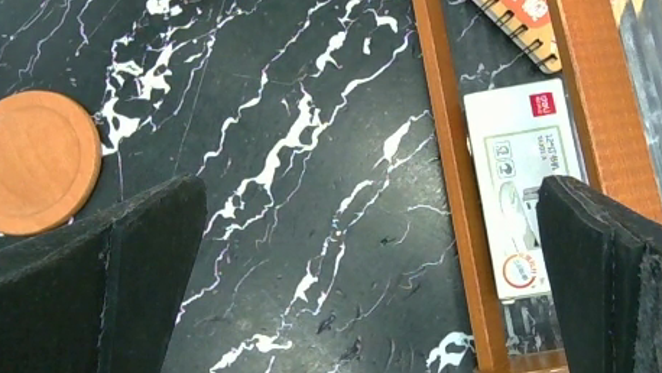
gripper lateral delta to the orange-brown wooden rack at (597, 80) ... Right 3in.
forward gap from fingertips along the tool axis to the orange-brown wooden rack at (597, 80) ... 2in.
